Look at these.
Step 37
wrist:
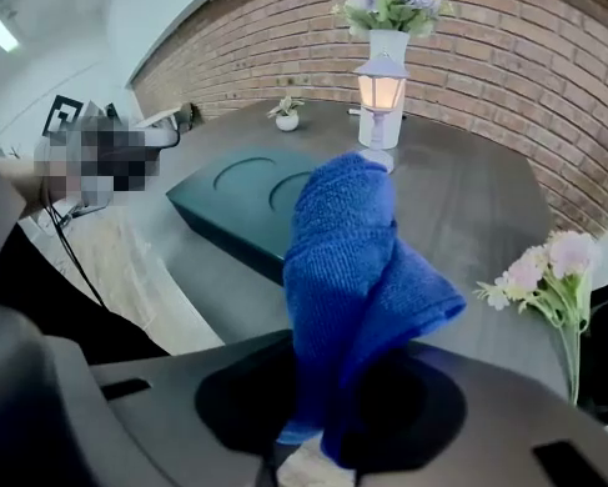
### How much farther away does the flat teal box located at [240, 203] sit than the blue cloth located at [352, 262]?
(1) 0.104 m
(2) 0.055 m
1

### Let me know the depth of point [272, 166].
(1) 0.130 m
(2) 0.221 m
2

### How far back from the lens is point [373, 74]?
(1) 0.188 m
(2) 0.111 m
1

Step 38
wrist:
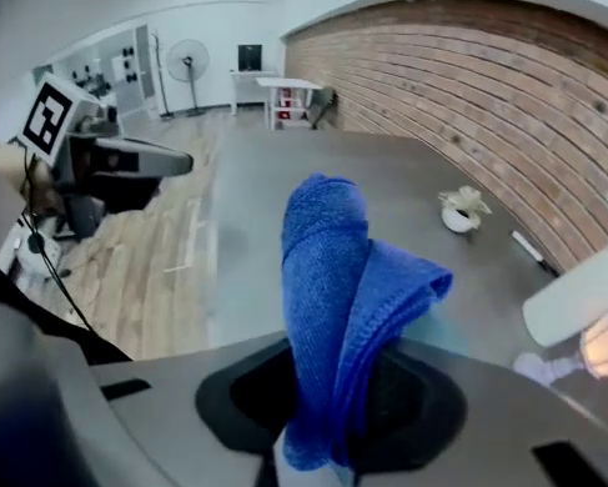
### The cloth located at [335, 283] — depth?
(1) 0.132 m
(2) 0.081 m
2

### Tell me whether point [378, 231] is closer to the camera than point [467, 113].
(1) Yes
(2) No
1

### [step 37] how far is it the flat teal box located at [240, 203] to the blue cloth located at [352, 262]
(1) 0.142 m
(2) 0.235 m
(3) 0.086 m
1

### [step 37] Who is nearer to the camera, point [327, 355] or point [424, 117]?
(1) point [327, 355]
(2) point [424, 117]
1

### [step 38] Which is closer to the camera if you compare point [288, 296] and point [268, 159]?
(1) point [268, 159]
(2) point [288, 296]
2

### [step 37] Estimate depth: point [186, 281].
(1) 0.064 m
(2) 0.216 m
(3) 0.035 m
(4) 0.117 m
2

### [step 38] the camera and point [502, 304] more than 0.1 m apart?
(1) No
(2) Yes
2

